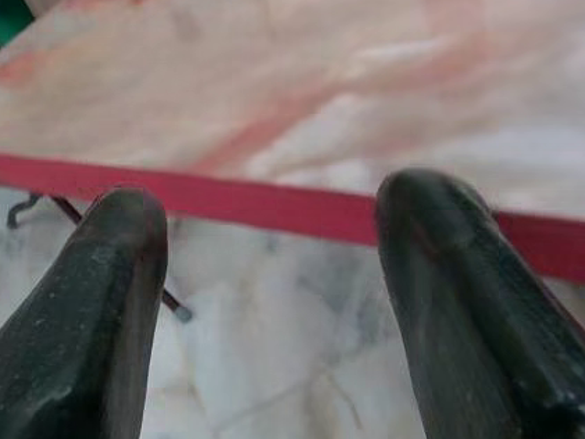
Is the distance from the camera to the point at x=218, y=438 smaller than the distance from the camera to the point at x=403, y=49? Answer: No
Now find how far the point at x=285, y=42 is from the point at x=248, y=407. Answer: Approximately 81.4 centimeters
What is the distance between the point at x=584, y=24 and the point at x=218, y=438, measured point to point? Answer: Approximately 86.0 centimeters
